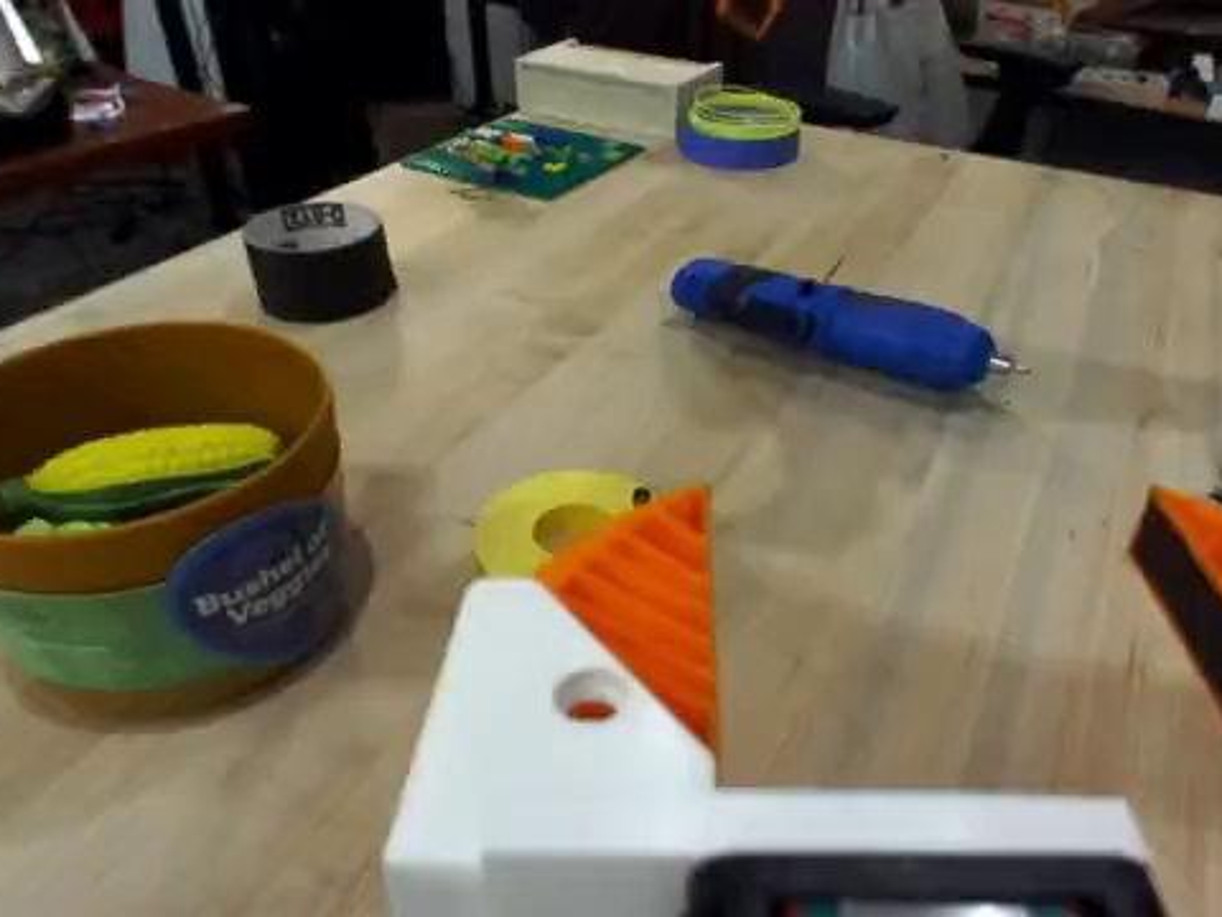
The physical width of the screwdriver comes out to 4 centimeters.
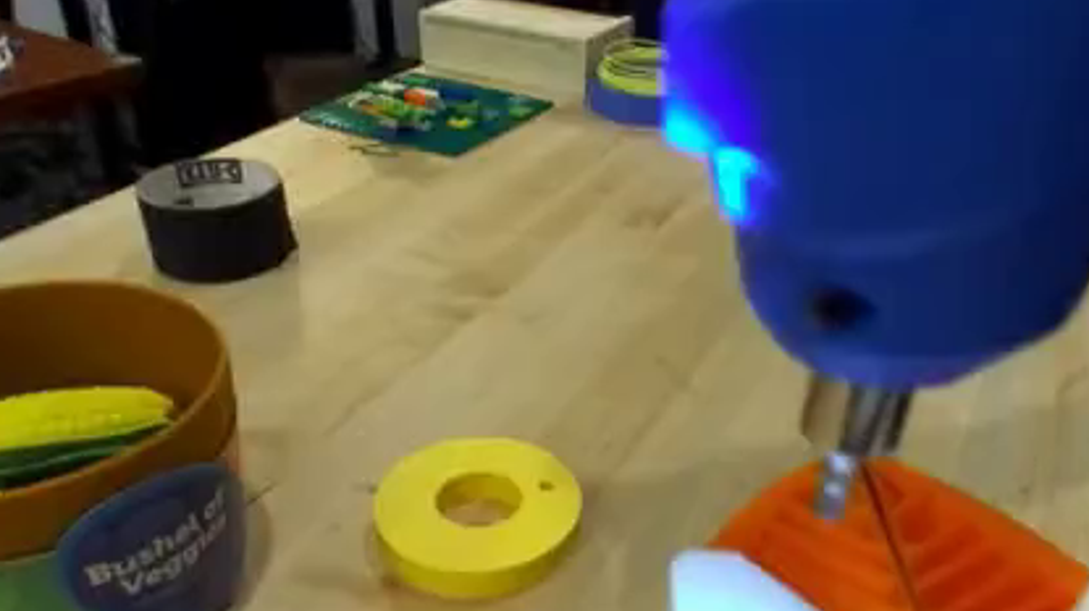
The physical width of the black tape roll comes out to 8 centimeters.
